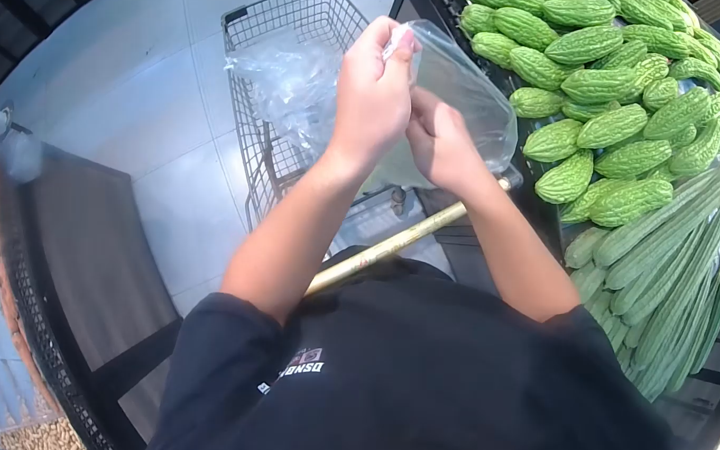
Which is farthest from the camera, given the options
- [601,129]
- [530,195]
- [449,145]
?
[530,195]

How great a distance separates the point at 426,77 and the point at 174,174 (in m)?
1.31

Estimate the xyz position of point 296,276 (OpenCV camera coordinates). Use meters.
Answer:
(-0.064, 0.053, 0.323)

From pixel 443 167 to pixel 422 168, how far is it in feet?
0.07

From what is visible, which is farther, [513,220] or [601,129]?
[601,129]

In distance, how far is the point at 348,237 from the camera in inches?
54.94

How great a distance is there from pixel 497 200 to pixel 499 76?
45.8cm

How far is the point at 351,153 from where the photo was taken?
0.25m

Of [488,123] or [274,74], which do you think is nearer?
[488,123]

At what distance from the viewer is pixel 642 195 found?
46.6cm

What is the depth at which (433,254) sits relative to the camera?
1.42m

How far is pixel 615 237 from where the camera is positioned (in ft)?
1.64

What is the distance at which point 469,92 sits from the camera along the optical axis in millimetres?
296

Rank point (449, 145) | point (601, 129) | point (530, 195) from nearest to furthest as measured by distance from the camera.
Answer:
1. point (449, 145)
2. point (601, 129)
3. point (530, 195)

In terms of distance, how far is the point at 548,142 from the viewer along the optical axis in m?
0.51

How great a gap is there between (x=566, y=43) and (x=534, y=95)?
5.42 inches

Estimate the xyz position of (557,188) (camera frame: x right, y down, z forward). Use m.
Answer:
(0.369, -0.064, 0.526)

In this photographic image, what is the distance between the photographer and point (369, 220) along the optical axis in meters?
1.39

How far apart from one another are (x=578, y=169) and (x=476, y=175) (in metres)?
0.40

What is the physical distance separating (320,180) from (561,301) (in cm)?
29.2

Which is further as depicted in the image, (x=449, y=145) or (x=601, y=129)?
(x=601, y=129)

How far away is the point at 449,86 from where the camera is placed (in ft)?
1.03

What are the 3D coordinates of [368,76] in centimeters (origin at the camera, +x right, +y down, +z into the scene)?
(0.5, -11.2, 22.9)
